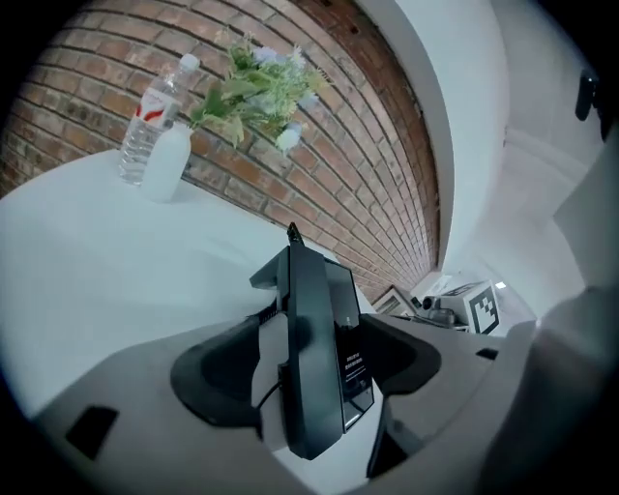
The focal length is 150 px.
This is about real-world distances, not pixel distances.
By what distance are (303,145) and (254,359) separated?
43.7cm

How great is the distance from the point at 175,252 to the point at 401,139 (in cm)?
73.4

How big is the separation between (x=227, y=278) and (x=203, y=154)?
304mm

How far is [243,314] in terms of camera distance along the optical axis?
0.16 m

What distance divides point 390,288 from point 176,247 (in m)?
1.80

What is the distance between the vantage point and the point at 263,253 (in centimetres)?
29.6

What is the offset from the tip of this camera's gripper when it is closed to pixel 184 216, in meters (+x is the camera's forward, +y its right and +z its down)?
(0.091, -0.222, -0.105)

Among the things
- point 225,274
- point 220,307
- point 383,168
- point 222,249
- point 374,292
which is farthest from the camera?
point 374,292

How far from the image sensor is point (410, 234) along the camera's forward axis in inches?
35.76

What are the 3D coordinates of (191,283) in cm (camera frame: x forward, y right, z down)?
(13.6, -13.5, 4.2)

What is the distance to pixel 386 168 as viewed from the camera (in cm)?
49.6

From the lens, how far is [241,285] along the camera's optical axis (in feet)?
0.62

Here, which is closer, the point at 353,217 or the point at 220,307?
the point at 220,307

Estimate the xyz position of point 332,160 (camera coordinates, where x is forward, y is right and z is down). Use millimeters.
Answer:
(404, 67, -260)

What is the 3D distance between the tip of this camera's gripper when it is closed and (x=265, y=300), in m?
0.12

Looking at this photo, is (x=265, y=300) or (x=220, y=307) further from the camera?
(x=265, y=300)

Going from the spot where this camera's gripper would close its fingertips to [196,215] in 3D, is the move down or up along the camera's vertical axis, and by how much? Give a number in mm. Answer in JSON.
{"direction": "up", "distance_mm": 111}

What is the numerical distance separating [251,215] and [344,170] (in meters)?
0.32

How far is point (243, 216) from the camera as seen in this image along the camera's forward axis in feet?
1.17

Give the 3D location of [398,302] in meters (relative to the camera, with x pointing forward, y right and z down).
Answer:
(1.486, 1.031, 0.650)

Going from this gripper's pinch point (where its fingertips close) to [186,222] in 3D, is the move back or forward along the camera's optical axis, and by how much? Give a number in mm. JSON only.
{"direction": "forward", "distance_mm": 85}

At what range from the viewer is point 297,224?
0.50 metres

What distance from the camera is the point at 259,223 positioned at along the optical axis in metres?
0.39

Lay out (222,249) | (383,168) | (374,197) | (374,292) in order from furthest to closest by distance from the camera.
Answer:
(374,292) > (374,197) > (383,168) > (222,249)

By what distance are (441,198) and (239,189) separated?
42.88 inches

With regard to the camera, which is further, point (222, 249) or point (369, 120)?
point (369, 120)

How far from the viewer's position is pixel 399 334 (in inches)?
2.02
